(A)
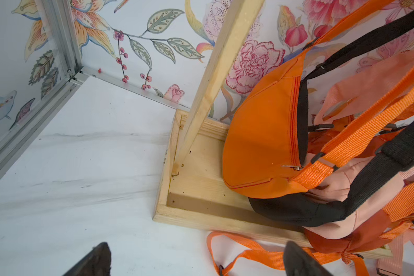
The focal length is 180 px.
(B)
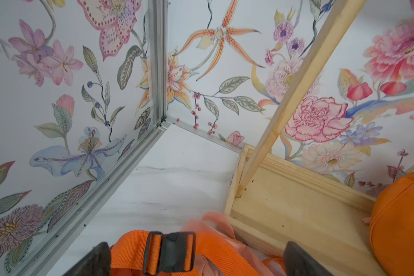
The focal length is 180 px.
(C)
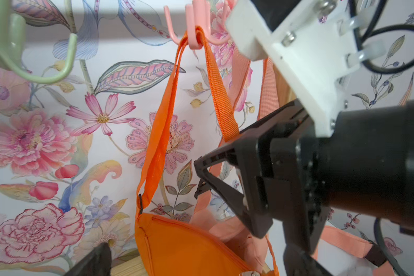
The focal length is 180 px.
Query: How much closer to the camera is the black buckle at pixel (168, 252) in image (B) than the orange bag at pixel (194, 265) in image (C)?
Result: 11.7 centimetres
